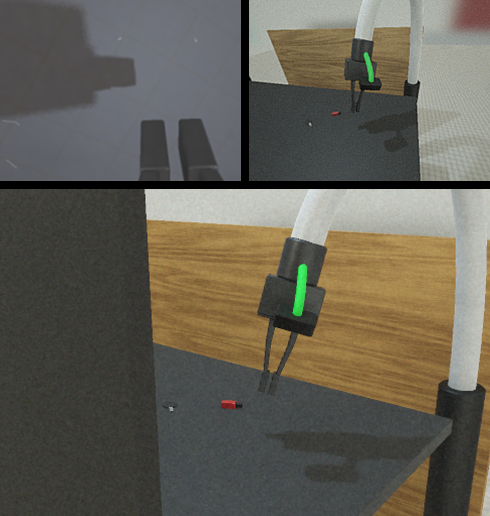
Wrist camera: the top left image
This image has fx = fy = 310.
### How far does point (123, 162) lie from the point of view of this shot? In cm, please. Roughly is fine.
approx. 23 cm

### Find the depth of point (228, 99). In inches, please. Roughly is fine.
approx. 9 in

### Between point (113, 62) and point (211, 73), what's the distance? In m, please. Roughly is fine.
approx. 0.07 m

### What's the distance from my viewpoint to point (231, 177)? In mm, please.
approx. 251 mm

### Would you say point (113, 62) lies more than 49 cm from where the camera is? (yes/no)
no

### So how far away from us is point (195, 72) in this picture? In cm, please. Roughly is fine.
approx. 22 cm

